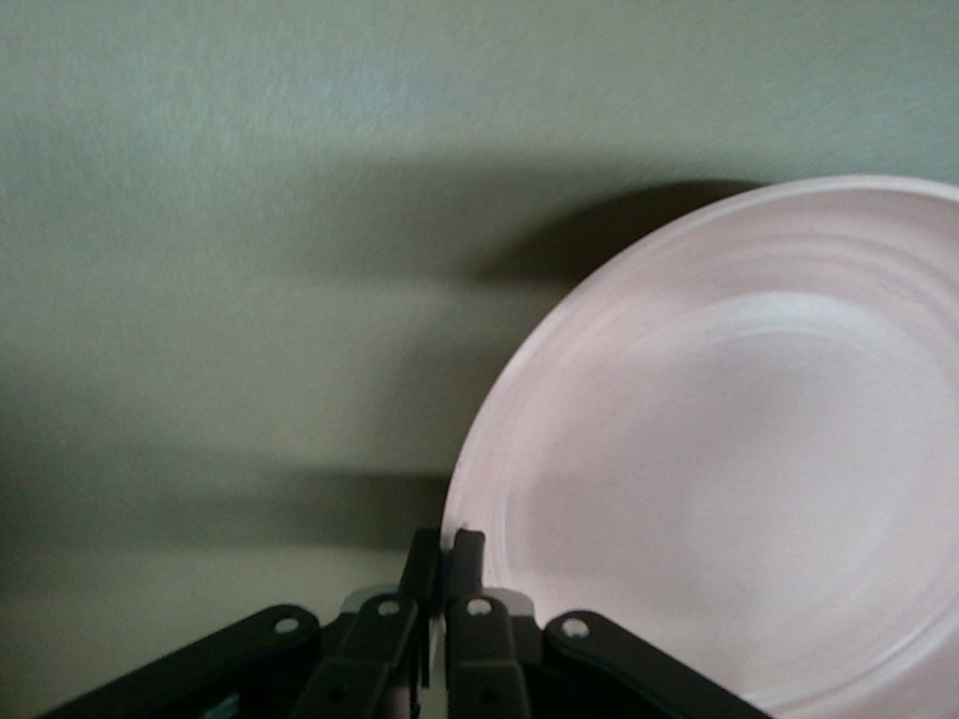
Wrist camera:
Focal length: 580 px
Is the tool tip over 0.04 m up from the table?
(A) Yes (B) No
B
